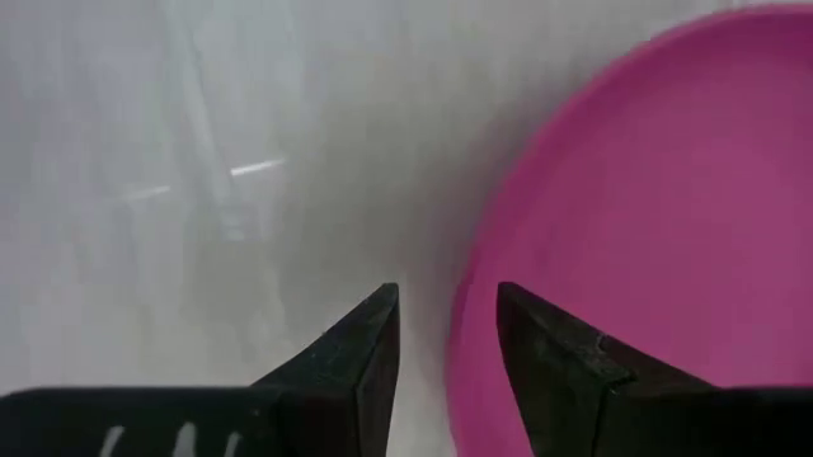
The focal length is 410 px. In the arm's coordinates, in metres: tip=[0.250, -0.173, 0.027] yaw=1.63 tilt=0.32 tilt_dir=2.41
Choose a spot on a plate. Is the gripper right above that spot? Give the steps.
Plate: pixel (661, 229)
Going straight down, the gripper lands at: (416, 274)
Offset right in the image ~ 0.092 m
Offset up in the image ~ 0.015 m
Image right, in the arm's axes = (cos(yaw), sin(yaw)) = (cos(1.63), sin(1.63)) = (-0.059, 0.998)
Image up, in the arm's axes = (-sin(yaw), cos(yaw)) = (-0.998, -0.059)
Move = offset right * image right + offset up * image up = 0.092 * (-0.059, 0.998) + 0.015 * (-0.998, -0.059) = (-0.020, 0.091) m
Goal = tip + move = (0.250, -0.173) + (-0.020, 0.091) = (0.230, -0.082) m
Distance to move = sqrt((-0.020)**2 + 0.091**2) = 0.093 m
Lined up (within 0.02 m)? 0.093 >= 0.02, so no
